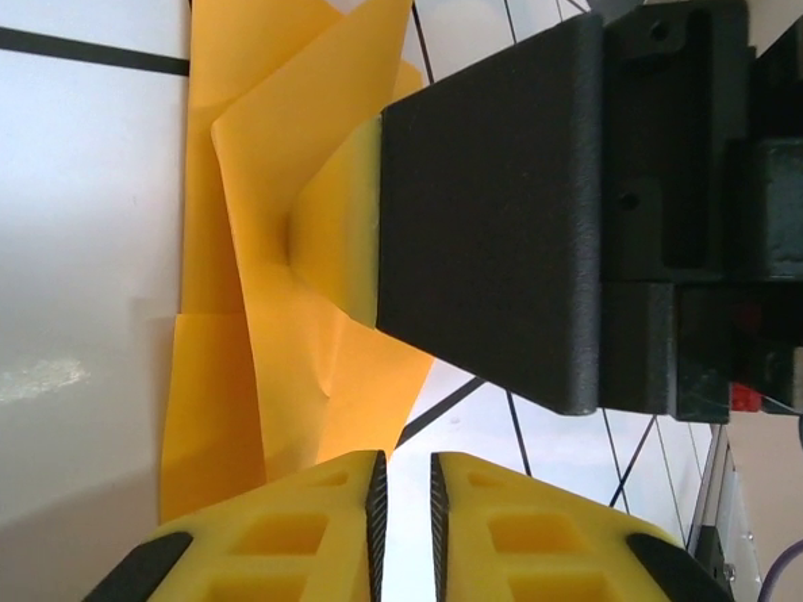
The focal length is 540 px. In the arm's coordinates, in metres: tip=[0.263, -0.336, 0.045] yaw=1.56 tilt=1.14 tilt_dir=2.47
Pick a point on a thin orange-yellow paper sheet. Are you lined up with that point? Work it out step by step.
Thin orange-yellow paper sheet: pixel (283, 386)
Going straight down, the gripper lands at: (276, 473)
Offset right in the picture: about 0.000 m
Offset up in the picture: about 0.018 m
Picture right, in the arm's axes = (cos(yaw), sin(yaw)) = (cos(1.56), sin(1.56)) = (0.011, 1.000)
Picture up, in the arm's axes = (-sin(yaw), cos(yaw)) = (-1.000, 0.011)
Move = offset right * picture right + offset up * picture up = 0.000 * (0.011, 1.000) + 0.018 * (-1.000, 0.011) = (-0.018, 0.000) m
Target = tip + move = (0.263, -0.336) + (-0.018, 0.000) = (0.245, -0.336) m
Distance to move = sqrt((-0.018)^2 + 0.000^2) = 0.018 m
Lined up (within 0.02 m)? 0.018 < 0.02, so yes
